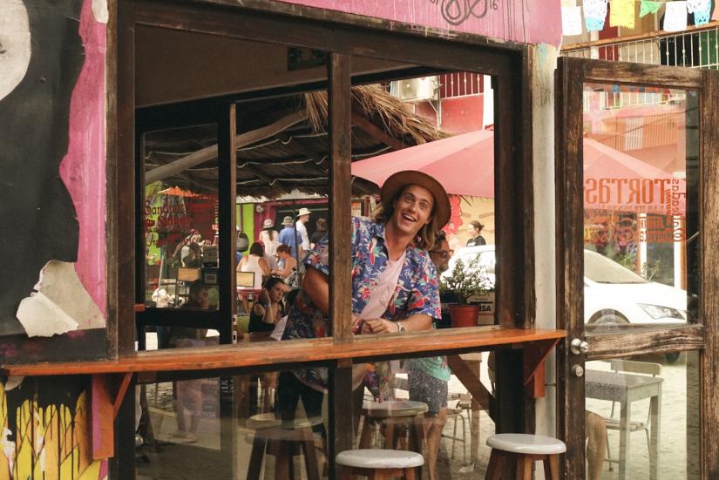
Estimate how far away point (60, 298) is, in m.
3.391
